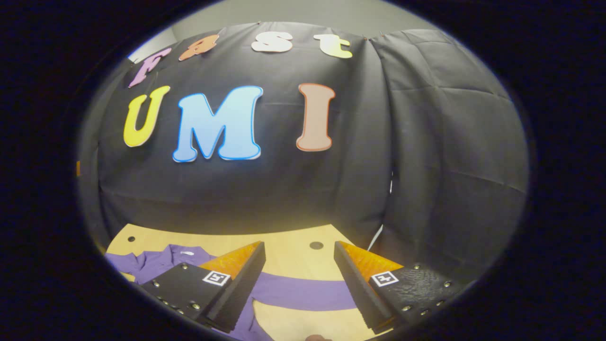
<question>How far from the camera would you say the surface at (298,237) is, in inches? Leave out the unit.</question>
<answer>22.1</answer>
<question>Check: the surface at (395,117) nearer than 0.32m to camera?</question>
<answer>No</answer>
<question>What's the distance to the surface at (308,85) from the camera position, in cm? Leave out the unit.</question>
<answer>53.9</answer>
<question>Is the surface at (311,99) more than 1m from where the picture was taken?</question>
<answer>No</answer>
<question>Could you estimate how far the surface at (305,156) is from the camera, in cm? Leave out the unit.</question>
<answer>61.1</answer>
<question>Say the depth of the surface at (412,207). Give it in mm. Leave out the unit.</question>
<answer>537</answer>
